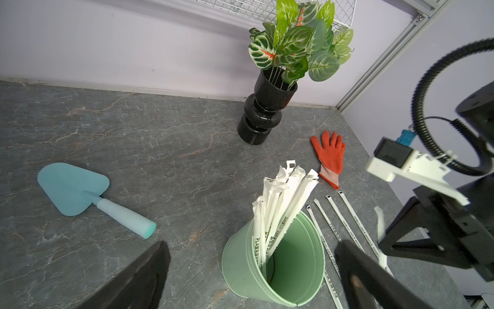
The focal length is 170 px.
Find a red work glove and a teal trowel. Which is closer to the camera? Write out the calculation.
Red work glove: pixel (330, 152), depth: about 58.2 cm
Teal trowel: pixel (72, 186), depth: about 29.6 cm
Compare the depths: 29.6 < 58.2
Closer to the camera: teal trowel
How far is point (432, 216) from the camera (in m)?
0.184
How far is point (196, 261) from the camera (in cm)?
30.6
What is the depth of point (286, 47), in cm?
28.0
